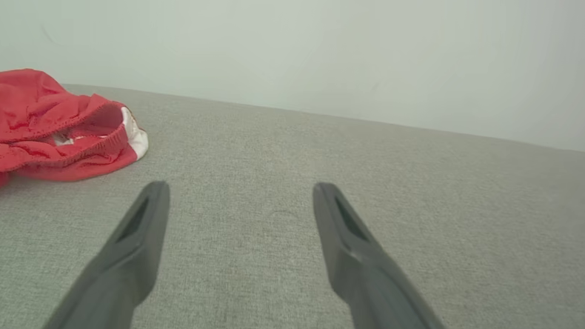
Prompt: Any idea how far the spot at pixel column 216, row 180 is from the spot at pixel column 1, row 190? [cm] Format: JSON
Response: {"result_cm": 16.8}

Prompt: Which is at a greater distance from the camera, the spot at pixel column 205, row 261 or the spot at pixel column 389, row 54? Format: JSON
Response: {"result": "spot at pixel column 389, row 54"}

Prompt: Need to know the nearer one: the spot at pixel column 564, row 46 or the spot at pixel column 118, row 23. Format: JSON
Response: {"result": "spot at pixel column 118, row 23"}

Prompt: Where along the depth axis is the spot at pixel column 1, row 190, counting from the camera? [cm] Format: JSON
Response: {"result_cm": 23.5}

